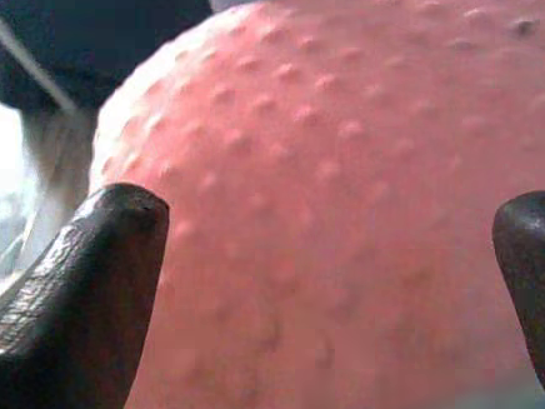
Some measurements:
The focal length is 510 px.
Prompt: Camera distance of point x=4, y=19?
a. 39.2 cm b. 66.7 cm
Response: b.

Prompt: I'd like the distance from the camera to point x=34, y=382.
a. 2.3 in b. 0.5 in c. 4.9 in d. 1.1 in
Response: a.

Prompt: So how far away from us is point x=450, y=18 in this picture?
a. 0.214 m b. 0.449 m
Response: a.

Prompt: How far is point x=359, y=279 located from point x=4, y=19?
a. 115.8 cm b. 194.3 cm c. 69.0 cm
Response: c.

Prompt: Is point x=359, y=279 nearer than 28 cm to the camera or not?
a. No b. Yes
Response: b.

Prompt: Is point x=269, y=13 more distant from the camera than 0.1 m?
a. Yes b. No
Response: a.

